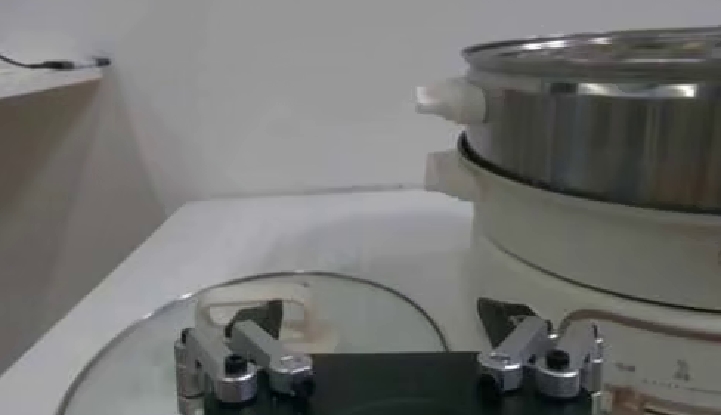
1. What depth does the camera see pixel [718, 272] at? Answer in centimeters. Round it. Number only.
24
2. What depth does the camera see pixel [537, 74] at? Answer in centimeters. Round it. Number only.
27
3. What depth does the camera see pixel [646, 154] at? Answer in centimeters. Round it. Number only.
24
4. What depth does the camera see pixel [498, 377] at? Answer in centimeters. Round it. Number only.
16
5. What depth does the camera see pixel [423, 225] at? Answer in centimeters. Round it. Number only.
61
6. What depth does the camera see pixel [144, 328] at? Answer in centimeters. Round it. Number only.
43
